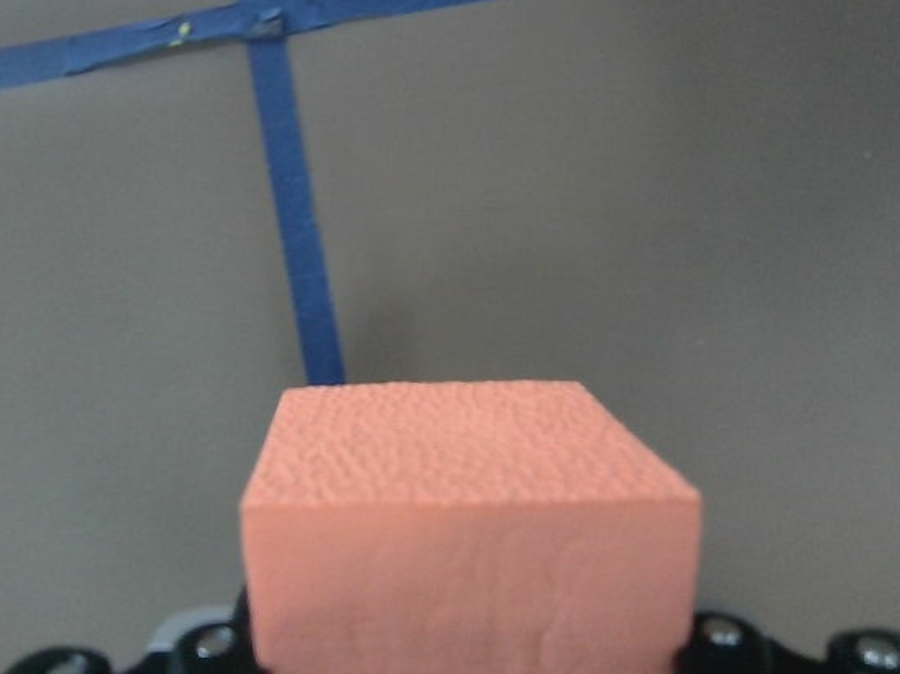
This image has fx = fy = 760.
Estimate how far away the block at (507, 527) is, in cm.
10.2
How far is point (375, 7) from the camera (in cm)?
18.5
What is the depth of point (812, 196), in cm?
18.7
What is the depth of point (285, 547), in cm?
10.2
